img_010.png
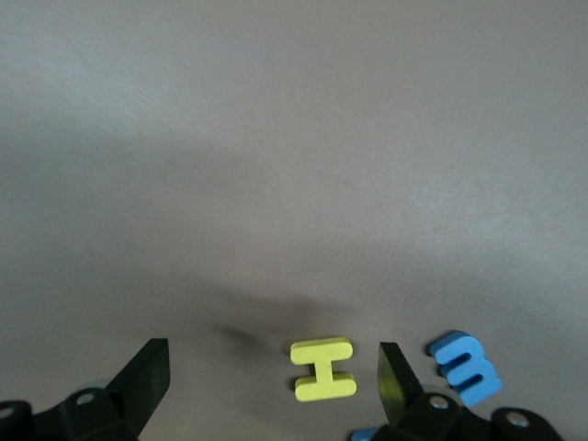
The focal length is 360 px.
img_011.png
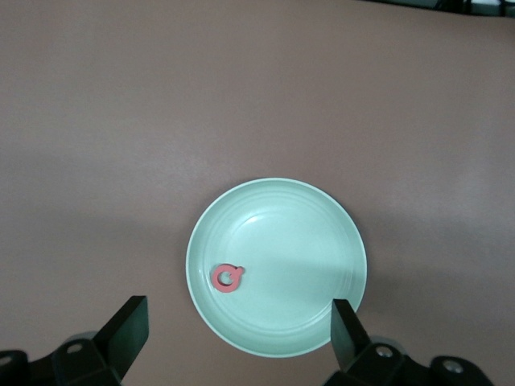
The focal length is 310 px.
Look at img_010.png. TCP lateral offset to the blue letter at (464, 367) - 97 mm right
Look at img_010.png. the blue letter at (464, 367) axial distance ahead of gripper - 17 mm
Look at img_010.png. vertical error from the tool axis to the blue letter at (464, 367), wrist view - 14 mm down
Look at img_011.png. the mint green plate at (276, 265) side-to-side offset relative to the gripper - 29 mm right
